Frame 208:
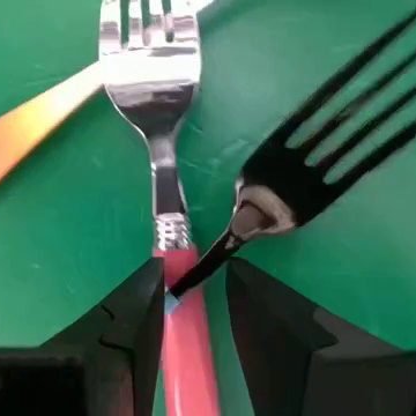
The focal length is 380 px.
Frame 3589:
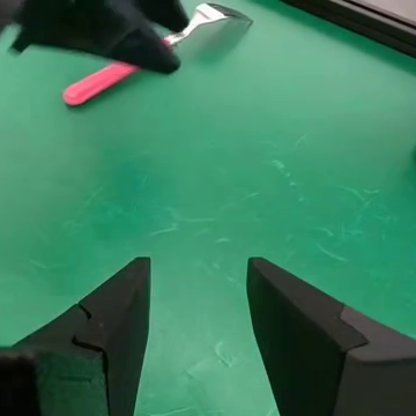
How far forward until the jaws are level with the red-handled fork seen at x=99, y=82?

0.214 m

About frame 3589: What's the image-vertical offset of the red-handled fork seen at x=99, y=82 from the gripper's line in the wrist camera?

0.045 m up

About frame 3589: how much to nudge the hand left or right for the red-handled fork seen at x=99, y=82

0.059 m to the left

